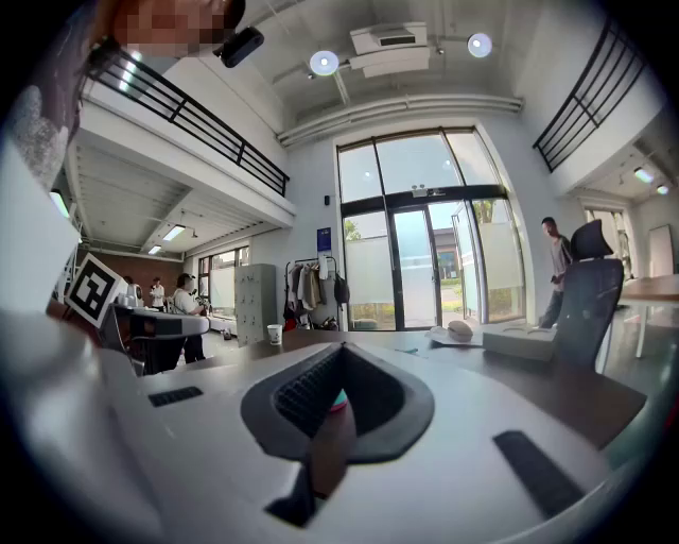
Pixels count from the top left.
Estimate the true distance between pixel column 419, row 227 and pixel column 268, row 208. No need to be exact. 2.8 m
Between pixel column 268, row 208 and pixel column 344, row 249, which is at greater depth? Pixel column 344, row 249
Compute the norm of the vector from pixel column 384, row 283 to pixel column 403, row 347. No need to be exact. 2.3 m
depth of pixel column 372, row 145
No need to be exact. 3.1 m
